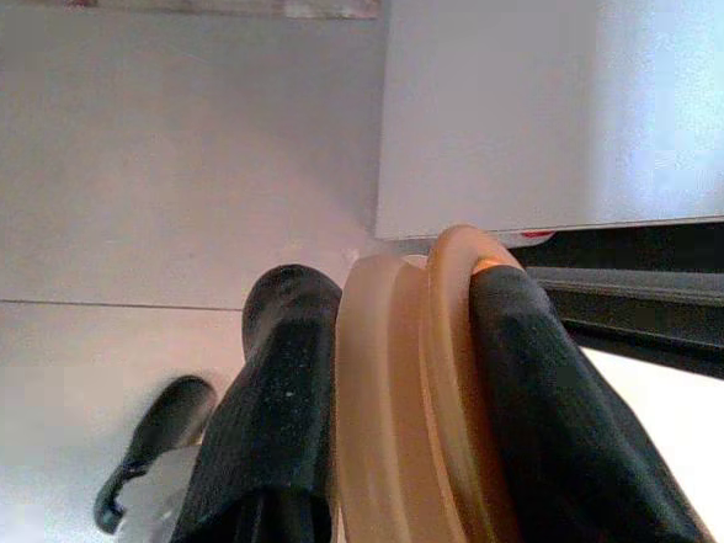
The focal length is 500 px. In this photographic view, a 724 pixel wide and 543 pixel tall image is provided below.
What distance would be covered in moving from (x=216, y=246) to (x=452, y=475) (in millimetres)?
620

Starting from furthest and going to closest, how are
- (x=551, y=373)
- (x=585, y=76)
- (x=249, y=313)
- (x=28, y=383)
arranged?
(x=28, y=383)
(x=585, y=76)
(x=249, y=313)
(x=551, y=373)

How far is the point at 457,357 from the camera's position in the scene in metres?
0.071

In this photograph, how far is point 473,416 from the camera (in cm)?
6.6

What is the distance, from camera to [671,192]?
287mm

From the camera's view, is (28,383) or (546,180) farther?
(28,383)

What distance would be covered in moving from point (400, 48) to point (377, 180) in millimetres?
174

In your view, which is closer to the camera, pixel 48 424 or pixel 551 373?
pixel 551 373

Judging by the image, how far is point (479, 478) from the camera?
0.062 meters

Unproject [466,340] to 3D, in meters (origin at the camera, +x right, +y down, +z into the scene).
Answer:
(0.016, 0.010, 0.076)

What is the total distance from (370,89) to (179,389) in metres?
0.473

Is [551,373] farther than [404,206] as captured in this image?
No

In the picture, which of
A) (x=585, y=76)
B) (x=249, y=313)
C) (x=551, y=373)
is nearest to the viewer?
(x=551, y=373)

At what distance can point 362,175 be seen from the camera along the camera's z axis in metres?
0.694

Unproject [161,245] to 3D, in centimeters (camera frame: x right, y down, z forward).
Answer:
(-25.1, -3.2, 63.0)

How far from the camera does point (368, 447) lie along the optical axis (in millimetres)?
65

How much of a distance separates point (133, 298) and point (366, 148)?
1.191ft

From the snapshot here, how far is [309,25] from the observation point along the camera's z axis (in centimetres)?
67.8

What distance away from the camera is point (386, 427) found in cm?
6.6

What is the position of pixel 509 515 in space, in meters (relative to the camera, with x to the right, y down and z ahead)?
(0.018, 0.030, 0.061)

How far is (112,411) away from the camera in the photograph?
2.019 feet

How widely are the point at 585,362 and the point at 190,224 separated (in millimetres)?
628

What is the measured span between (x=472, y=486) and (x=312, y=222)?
0.629m
